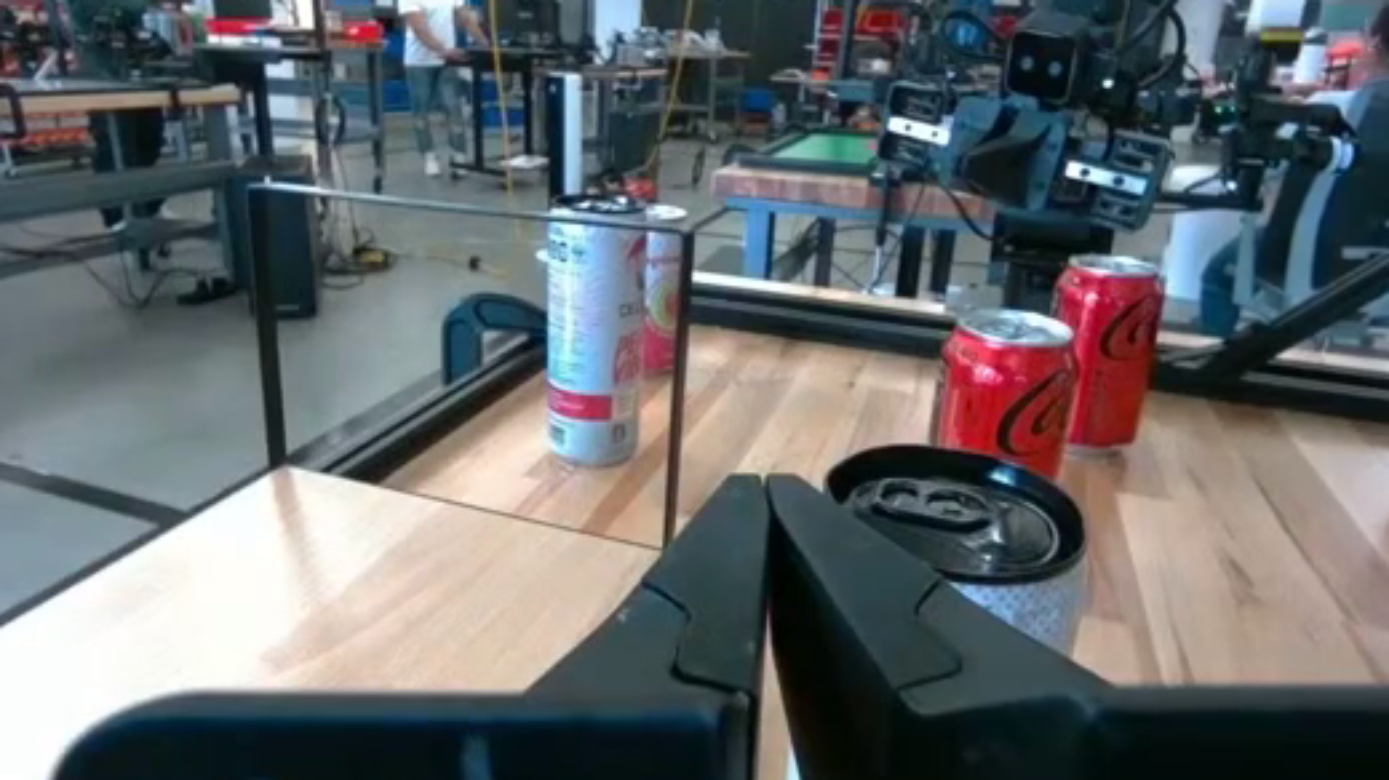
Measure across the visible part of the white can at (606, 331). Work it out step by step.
Actual size ≈ 5.3 cm
Endpoints: (548, 331), (639, 331)
Size in the image = 639 − 548 = 91 px
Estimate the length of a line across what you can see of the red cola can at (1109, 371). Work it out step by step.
Actual size ≈ 12.5 cm
Endpoints: (1109, 255), (1109, 447)
Size in the image = 447 − 255 = 192 px
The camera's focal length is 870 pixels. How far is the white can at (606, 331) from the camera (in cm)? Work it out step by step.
Depth = focal length × actual size ÷ size in the image = 870 × 5.3 ÷ 91 = 50.7 cm
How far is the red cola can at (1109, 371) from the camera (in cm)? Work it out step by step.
Depth = focal length × actual size ÷ size in the image = 870 × 12.5 ÷ 192 = 56.6 cm
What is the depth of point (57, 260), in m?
3.373
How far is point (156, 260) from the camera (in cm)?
389.8
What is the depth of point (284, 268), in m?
3.570
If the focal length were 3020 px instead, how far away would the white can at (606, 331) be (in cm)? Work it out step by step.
Depth = focal length × actual size ÷ size in the image = 3020 × 5.3 ÷ 91 = 175.9 cm
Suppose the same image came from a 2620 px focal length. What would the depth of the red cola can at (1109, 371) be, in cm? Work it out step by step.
Depth = focal length × actual size ÷ size in the image = 2620 × 12.5 ÷ 192 = 170.6 cm
